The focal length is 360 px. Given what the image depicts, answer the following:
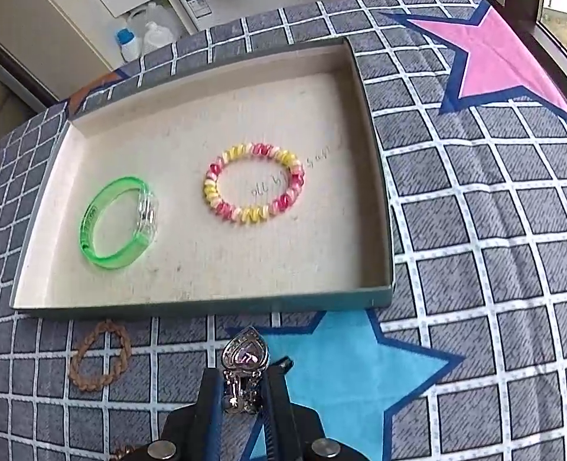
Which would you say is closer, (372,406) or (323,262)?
(372,406)

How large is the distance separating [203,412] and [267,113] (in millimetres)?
249

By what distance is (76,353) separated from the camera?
233mm

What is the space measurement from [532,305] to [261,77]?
0.886 feet

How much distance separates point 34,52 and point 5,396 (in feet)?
3.654

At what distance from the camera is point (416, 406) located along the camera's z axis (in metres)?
0.171

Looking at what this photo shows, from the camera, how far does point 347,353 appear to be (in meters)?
0.194

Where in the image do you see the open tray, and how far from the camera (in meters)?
[203,307], 0.203 meters

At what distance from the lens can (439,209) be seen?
217 mm

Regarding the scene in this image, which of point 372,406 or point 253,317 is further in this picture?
point 253,317

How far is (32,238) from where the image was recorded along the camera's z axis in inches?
10.56

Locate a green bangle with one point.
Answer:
(117, 221)

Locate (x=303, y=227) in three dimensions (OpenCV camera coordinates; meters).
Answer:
(0.013, -0.002, 0.232)

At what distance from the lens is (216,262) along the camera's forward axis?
0.775 ft

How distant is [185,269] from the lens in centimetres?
24.0

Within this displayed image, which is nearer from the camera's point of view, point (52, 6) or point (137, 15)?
point (52, 6)

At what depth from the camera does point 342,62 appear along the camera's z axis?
28.3 centimetres

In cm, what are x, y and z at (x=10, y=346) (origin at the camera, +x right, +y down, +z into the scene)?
(-25.8, 10.1, 26.1)

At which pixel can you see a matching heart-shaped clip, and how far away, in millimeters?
(244,357), 125 millimeters

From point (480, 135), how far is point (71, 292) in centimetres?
34.3

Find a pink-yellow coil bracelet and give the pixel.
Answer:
[253, 182]

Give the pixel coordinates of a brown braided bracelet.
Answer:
(100, 355)
